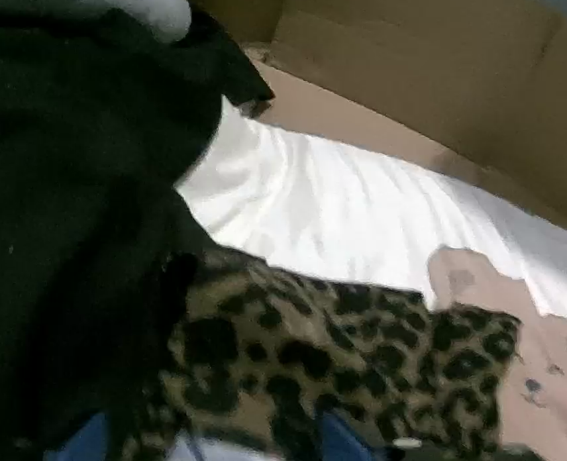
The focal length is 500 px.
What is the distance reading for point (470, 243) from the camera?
0.43m

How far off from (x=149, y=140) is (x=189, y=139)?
47 mm

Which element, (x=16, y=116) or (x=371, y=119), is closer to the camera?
(x=16, y=116)

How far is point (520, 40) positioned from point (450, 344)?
0.36 m

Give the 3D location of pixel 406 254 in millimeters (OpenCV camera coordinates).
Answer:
(104, 18, 400)

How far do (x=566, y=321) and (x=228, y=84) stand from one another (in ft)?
1.33

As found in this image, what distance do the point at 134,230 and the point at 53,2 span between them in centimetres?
19.1

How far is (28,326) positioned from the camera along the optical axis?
0.639 feet

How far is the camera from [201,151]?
0.37 meters

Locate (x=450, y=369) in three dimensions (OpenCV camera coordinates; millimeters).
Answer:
(105, 82, 277)

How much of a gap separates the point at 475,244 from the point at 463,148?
0.18m

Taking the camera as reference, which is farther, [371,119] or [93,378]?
[371,119]

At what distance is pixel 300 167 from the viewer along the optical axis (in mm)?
428

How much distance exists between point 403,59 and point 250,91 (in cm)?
18.5

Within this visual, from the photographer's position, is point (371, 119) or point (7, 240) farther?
point (371, 119)

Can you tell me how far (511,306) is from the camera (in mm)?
396

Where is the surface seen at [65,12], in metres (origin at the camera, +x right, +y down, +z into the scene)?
(-0.154, -0.170, 0.311)

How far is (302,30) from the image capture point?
0.55m

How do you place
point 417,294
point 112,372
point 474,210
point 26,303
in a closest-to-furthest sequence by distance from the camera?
point 26,303 → point 112,372 → point 417,294 → point 474,210

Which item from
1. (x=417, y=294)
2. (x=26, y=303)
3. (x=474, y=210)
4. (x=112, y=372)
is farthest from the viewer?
(x=474, y=210)

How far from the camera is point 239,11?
54.8 cm

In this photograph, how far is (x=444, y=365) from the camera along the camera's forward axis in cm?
27.9

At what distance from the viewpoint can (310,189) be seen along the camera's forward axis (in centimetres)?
41.5
